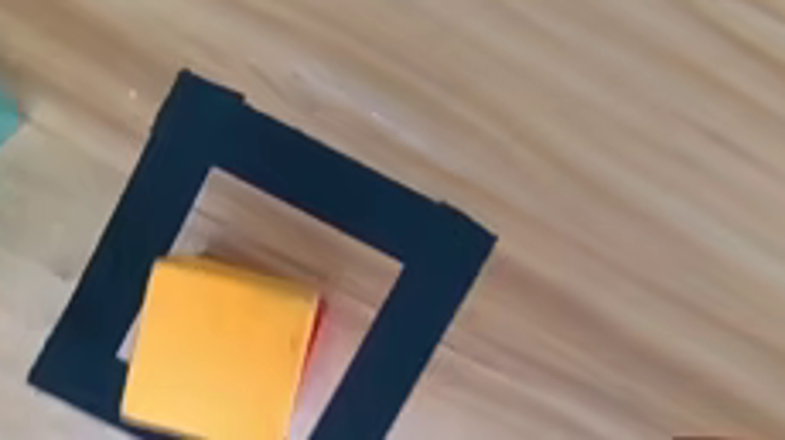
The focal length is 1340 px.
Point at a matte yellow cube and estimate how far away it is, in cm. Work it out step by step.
Position in the image: (223, 332)
Opposite edges: (137, 336), (299, 376)
Size in pixels = √((299 − 137)² + (376 − 336)²) = 167 px
True size ≈ 3.9 cm
Depth = focal length × true size ÷ size in pixels = 1340 × 3.9 ÷ 167 = 31.3 cm
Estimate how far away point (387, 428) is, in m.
0.40
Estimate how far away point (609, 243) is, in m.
0.38
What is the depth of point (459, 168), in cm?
38.1
